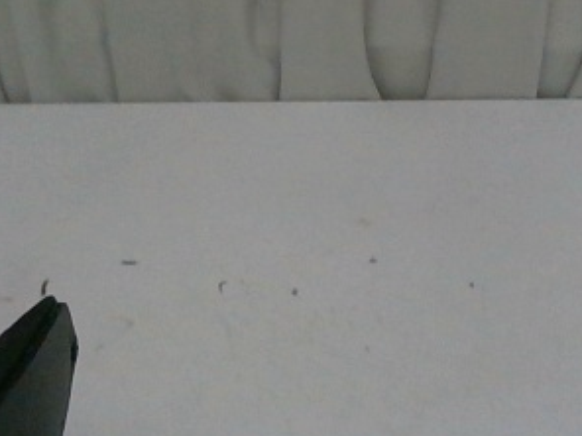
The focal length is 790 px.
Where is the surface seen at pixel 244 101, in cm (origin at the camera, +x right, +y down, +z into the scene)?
(-4.0, -10.1, 67.1)

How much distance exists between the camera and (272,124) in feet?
2.200

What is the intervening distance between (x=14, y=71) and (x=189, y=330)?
1.041ft

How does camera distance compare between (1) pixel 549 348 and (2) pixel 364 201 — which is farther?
(2) pixel 364 201

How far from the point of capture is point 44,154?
2.083 ft

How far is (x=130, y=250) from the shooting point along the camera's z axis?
529 mm

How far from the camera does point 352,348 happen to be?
18.00 inches

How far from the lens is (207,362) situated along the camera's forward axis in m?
0.450

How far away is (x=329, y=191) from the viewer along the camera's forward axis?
58.8 cm

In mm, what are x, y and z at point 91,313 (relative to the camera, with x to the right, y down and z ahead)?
(-120, 56, 479)

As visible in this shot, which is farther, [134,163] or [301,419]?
[134,163]

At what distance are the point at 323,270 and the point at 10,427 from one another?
16.91 inches

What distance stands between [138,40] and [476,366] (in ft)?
1.174

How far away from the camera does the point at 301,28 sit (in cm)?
60.9

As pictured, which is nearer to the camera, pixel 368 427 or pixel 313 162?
pixel 368 427

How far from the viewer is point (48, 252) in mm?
527

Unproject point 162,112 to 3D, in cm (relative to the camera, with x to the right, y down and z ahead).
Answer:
(-11.4, -9.3, 68.7)

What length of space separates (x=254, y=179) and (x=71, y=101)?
0.190 metres

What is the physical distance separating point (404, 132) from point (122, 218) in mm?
246

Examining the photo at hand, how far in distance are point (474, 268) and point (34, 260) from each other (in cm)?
28.7

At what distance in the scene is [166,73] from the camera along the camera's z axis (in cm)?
63.3
